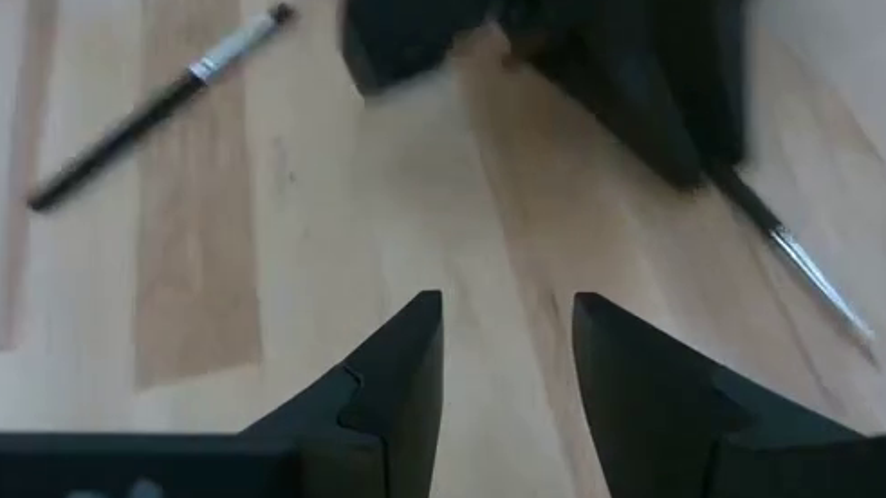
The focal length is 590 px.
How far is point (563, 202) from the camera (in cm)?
20.0
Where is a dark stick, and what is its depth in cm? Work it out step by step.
Location: (175, 96)
Edge pixels: (35, 208), (288, 6)
Apparent size = √((288 − 35)² + (208 − 6)²) = 324 px
Physical size ≈ 12.9 cm
Depth = focal length × physical size / apparent size = 590 × 12.9 / 324 = 23.5 cm
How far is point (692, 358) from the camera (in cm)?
7.7
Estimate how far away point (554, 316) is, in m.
0.184
